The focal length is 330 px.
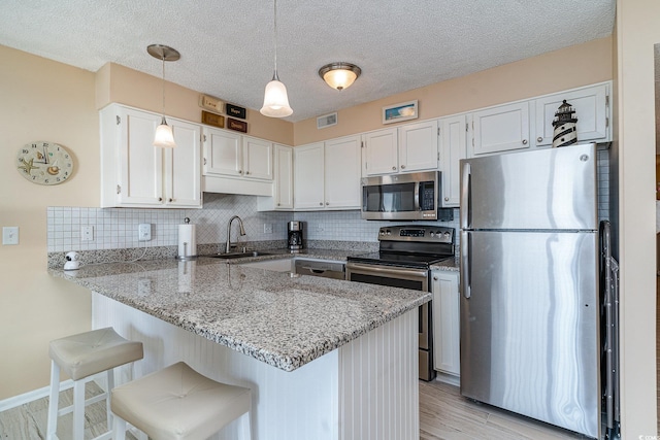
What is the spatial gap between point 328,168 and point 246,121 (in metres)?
0.95

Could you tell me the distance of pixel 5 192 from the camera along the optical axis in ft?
6.95

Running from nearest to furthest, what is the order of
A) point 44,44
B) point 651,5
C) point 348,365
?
point 348,365, point 651,5, point 44,44

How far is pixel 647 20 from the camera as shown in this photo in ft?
5.37

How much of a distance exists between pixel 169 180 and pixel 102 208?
1.74 ft

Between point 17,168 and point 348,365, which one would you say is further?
point 17,168

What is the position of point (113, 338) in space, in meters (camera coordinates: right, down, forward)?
(-1.11, 0.61, 1.67)

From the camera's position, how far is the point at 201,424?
96 centimetres

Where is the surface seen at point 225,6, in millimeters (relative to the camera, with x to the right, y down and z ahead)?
(-563, -1148, 1756)

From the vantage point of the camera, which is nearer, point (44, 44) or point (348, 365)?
point (348, 365)

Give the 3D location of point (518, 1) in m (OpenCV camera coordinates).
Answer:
(1.01, -1.17, 1.75)

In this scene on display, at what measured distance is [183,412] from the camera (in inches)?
38.8

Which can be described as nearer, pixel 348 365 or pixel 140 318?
pixel 348 365

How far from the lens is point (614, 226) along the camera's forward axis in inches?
77.3

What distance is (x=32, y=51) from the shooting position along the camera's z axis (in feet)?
7.22

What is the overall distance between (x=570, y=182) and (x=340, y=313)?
1611mm

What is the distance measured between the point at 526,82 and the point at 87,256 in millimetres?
3474

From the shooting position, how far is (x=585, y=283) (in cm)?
179

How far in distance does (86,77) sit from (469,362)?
345cm

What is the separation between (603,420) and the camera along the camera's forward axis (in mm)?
1881

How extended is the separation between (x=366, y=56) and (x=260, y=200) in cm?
194

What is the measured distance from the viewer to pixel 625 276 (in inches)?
65.8

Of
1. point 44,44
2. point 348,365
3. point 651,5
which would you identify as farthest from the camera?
point 44,44
